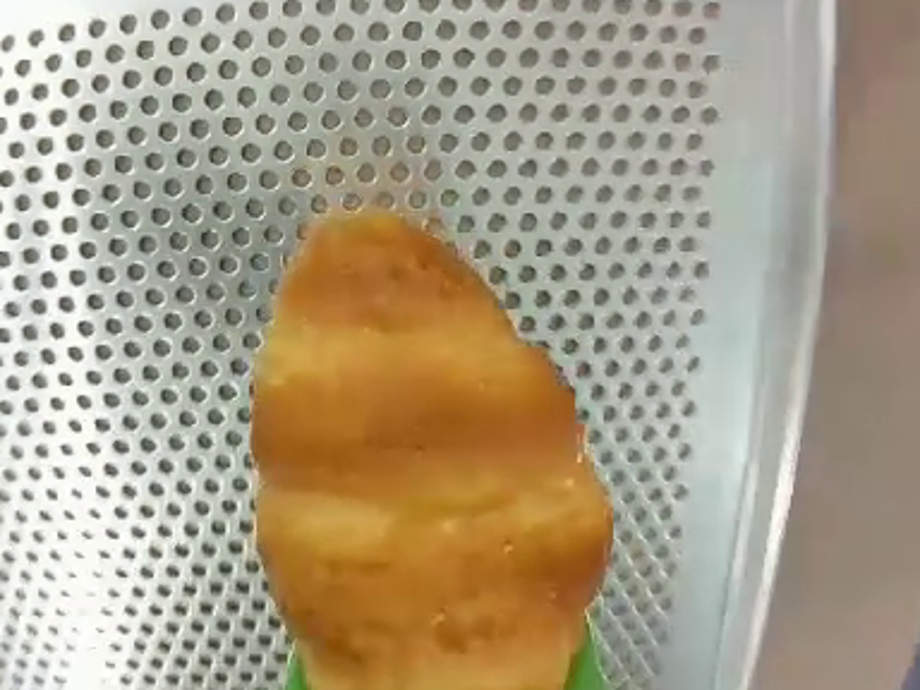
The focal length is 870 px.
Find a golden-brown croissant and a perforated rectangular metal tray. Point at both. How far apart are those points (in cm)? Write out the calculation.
Golden-brown croissant: at (432, 530), depth ≈ 10.4 cm
Perforated rectangular metal tray: at (1, 183), depth ≈ 20.0 cm
Difference across the image ≈ 13.4 cm
Depth difference = 20.0 − 10.4 = 9.6 cm
Total distance = √(difference across the image² + depth difference²) = √(13.4² + 9.6²) = 16.5 cm
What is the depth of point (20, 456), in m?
0.23
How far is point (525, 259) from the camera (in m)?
0.22
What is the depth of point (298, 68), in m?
0.20
